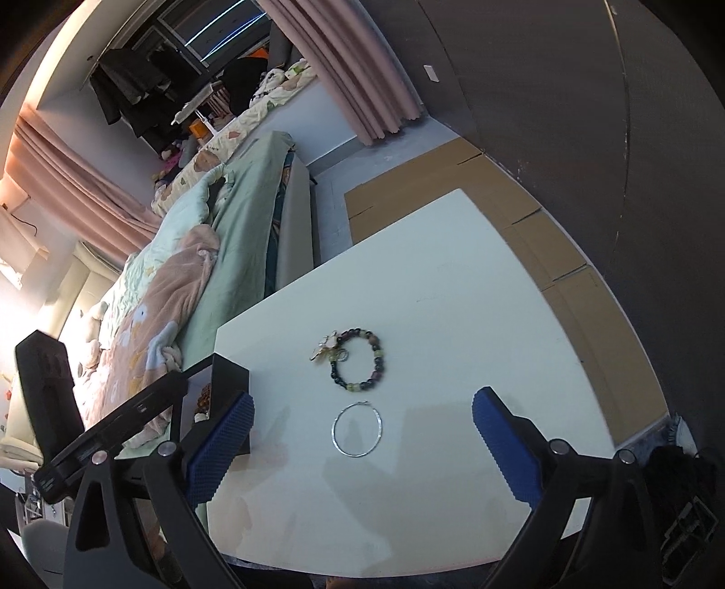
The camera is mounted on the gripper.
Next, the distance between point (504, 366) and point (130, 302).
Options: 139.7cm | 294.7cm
139.7cm
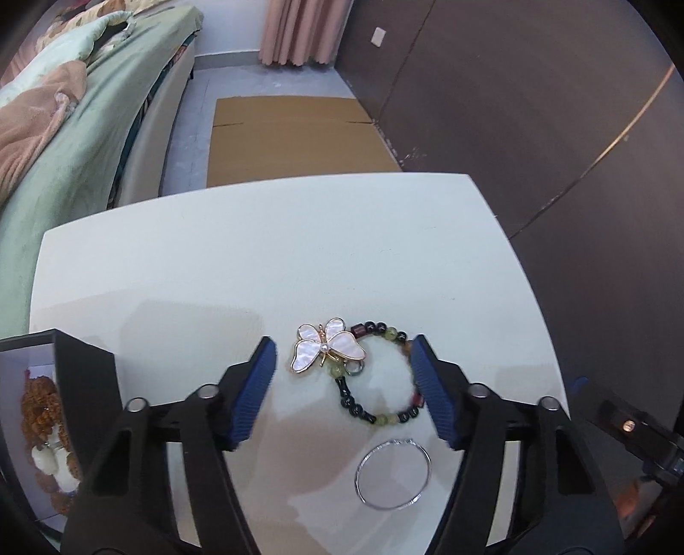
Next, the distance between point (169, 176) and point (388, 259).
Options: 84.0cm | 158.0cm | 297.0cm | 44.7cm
84.0cm
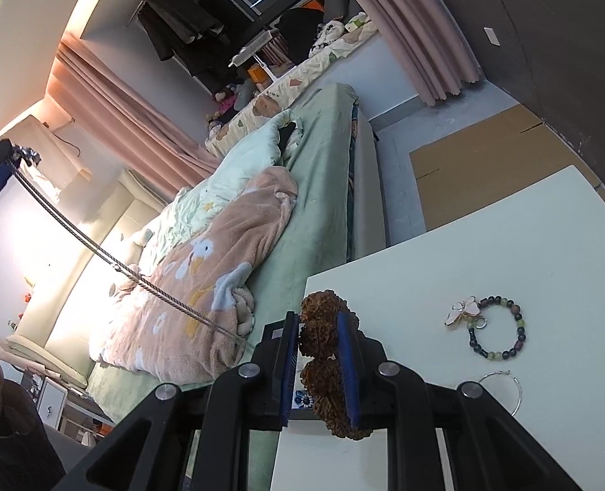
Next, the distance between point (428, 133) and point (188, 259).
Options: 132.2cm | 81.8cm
132.2cm
